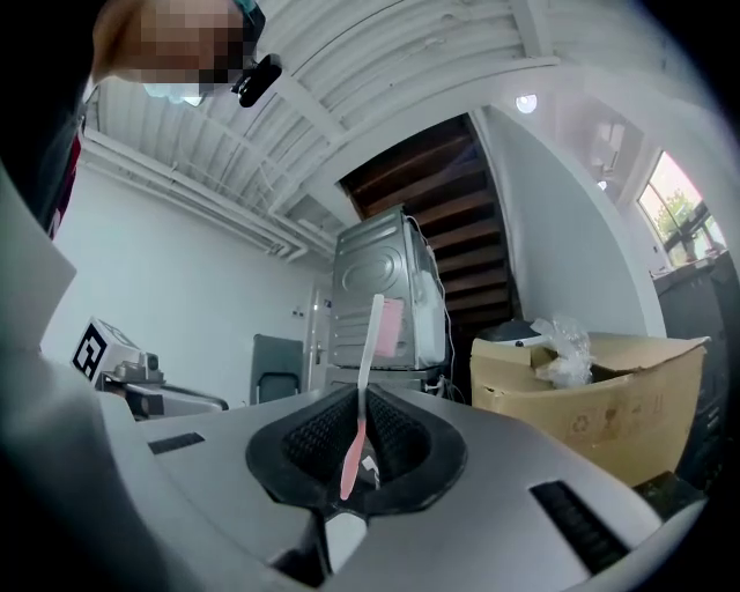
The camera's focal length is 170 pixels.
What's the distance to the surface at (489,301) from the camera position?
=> 1.79 m.
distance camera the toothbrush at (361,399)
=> 0.10 m.
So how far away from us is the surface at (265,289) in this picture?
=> 2.02 m.
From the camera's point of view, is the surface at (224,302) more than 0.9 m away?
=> Yes.
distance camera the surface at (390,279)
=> 0.79 m.
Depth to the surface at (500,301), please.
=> 1.72 m.
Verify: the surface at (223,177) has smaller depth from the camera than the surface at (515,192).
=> No.
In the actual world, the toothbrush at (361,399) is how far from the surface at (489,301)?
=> 2.18 m.
